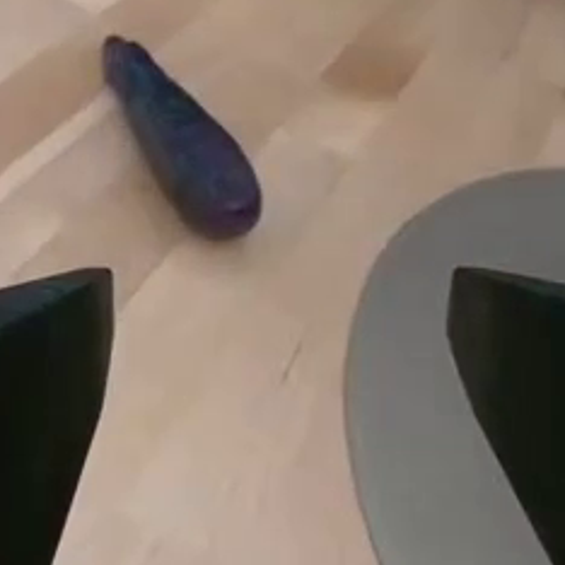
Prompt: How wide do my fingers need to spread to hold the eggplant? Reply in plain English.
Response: That'd be about 39 millimeters.

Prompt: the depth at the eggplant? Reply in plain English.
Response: About 366 millimeters.

